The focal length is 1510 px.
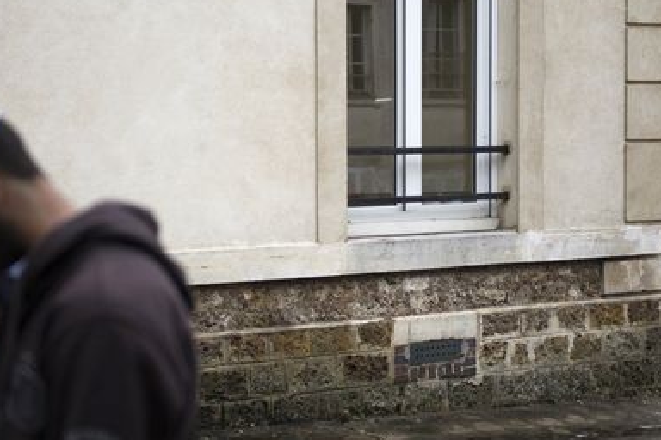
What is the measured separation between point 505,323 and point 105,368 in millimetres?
8232

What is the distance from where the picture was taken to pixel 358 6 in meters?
9.97

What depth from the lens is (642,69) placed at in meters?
10.9

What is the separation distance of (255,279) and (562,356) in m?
2.62

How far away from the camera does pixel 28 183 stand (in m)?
2.61

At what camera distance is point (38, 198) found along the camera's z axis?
103 inches

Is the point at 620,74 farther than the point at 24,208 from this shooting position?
Yes

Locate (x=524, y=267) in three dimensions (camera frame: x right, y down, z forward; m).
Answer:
(1.34, 0.33, 10.45)

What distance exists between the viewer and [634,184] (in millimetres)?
10856

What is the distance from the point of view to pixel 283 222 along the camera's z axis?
9383mm

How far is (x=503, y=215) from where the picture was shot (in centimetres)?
1051

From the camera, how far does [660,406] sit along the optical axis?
1087cm

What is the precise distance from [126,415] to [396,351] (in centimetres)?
764

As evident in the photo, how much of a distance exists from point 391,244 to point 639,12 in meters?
2.65

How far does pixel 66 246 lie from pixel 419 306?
762 cm

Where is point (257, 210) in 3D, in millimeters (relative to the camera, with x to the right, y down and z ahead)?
(-449, -58, 9273)

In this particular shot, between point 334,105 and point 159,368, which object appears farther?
point 334,105

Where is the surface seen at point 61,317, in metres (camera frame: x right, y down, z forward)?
(-0.42, 0.15, 2.34)

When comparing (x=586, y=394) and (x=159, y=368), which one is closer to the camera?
(x=159, y=368)

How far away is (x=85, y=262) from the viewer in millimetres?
2411

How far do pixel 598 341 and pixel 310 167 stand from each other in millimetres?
2728
